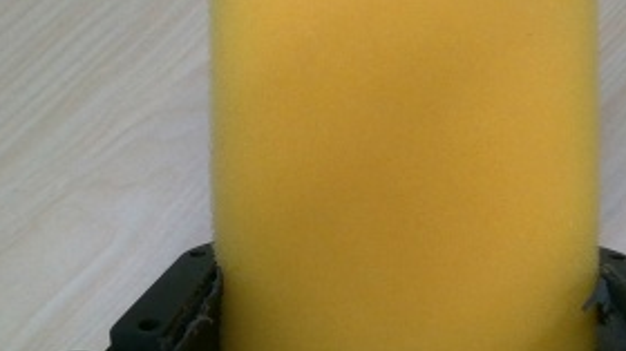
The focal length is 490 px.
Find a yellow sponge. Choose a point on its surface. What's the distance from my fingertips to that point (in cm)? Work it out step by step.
Where the fingertips would meet: at (401, 280), depth ≈ 11.4 cm
Yellow sponge: at (403, 88), depth ≈ 8.3 cm
Ahead = object depth − fingertip depth = 8.3 − 11.4 = -3.1 cm
Right of the fingertips ≈ -0.2 cm
Down from the fingertips ≈ -3.5 cm
Distance = √(ahead² + right² + down²) = √((-3.1)² + (-0.2)² + (-3.5)²) = 4.7 cm
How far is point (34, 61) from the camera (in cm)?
19.8
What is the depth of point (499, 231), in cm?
8.3
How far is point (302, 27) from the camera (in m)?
0.083
